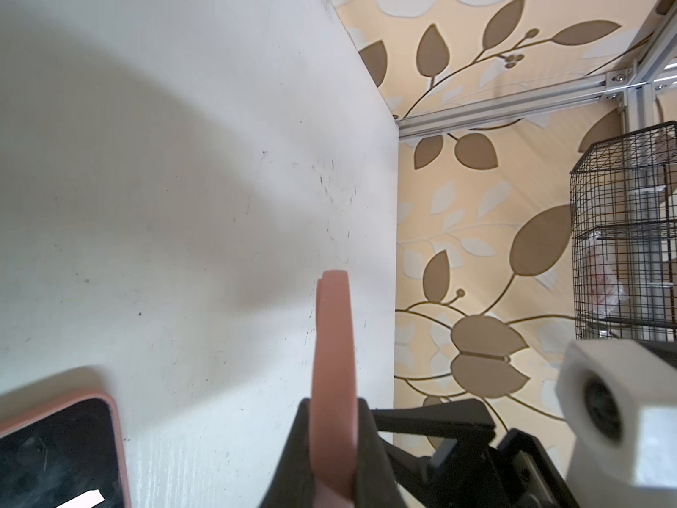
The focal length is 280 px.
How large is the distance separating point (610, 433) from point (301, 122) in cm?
30.1

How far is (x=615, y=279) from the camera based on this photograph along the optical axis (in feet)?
1.33

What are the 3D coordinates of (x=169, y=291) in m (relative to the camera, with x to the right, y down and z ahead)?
(-0.102, 0.021, 0.169)

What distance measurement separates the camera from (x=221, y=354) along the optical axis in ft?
0.67

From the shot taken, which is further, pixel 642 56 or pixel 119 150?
pixel 642 56

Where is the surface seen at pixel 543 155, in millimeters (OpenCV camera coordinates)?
(407, -184, 571)

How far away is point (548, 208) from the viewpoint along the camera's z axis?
558 mm

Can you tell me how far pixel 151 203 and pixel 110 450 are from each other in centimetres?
11.8

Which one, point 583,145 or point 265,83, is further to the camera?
point 583,145

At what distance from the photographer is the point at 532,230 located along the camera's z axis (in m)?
0.57

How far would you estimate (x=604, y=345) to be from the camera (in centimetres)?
10.0

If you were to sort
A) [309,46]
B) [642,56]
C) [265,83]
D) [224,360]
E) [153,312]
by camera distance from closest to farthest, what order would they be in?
[153,312] < [224,360] < [265,83] < [309,46] < [642,56]

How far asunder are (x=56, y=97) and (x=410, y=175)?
646 millimetres

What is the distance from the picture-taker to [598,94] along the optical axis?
1.707 ft

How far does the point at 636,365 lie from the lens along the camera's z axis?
3.57 inches

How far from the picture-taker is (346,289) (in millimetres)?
96

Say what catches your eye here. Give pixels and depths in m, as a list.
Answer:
- pink case [332, 335]: 0.078 m

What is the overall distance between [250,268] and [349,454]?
0.18m
